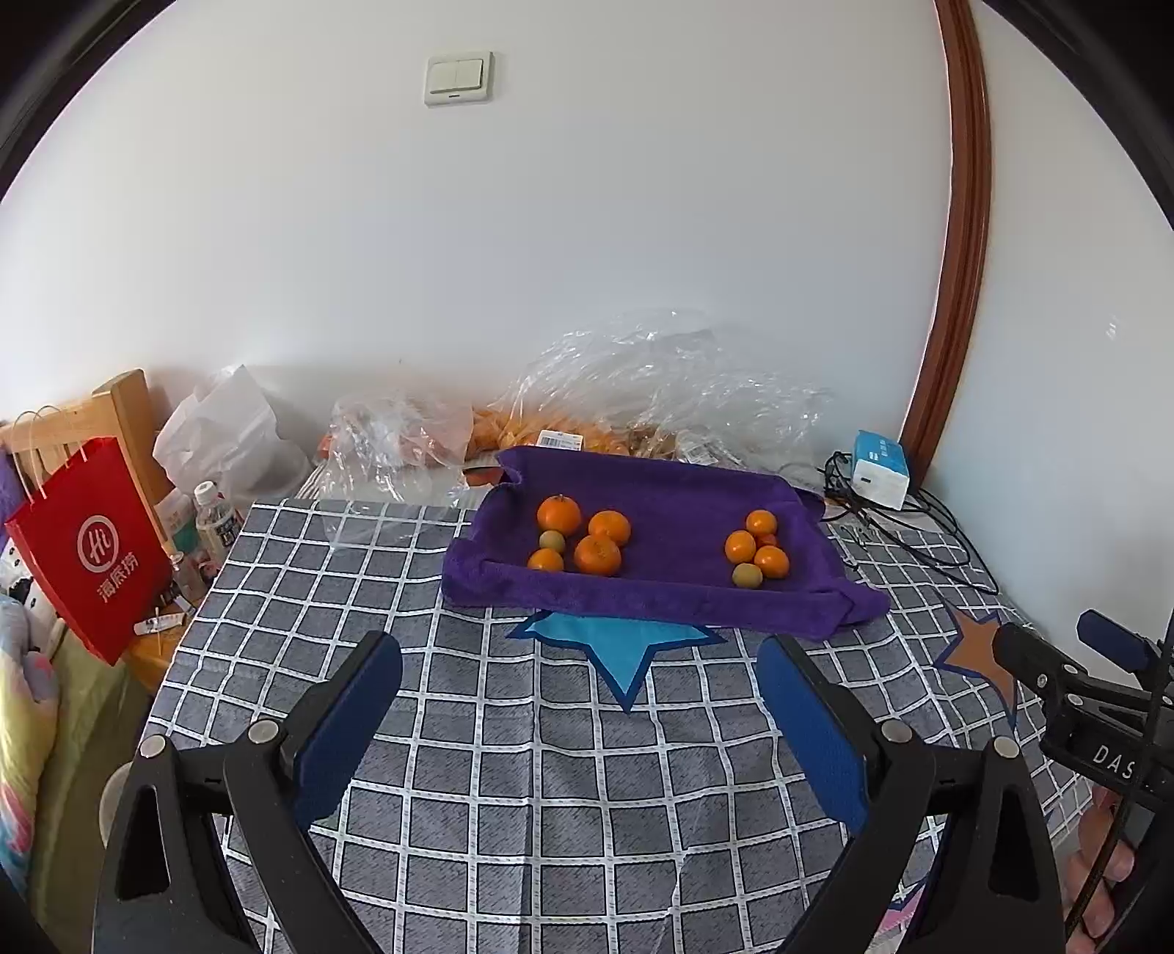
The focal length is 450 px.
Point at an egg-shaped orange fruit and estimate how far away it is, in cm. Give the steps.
Pixel: (596, 555)
Endpoints: (573, 551), (621, 557)
Span in pixels = sqrt((621 - 573)^2 + (557 - 551)^2) = 48 px
Real span ≈ 4.1 cm
Distance = focal length * real span / span in pixels = 450 * 4.1 / 48 = 38.4 cm
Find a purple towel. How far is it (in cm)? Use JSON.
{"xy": [682, 511], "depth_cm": 49.5}
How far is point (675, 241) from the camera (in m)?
0.518
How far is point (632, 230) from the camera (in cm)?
51.1
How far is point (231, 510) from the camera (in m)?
0.444
